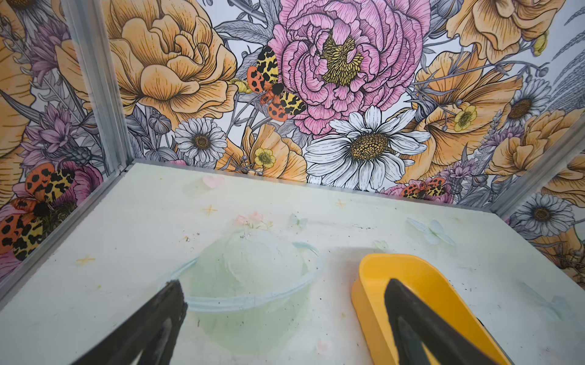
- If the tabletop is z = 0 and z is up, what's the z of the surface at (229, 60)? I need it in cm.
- roughly 25.5 cm
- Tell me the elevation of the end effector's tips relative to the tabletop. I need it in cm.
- roughly 24.0 cm
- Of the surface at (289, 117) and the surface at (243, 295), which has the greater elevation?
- the surface at (289, 117)
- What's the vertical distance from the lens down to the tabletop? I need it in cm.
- roughly 33.3 cm
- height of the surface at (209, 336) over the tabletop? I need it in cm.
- roughly 0.0 cm
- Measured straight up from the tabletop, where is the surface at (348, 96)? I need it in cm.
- roughly 23.7 cm
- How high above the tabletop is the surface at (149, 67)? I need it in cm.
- roughly 20.9 cm
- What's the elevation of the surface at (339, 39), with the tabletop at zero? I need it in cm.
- roughly 33.7 cm
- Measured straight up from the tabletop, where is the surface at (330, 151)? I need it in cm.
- roughly 9.7 cm
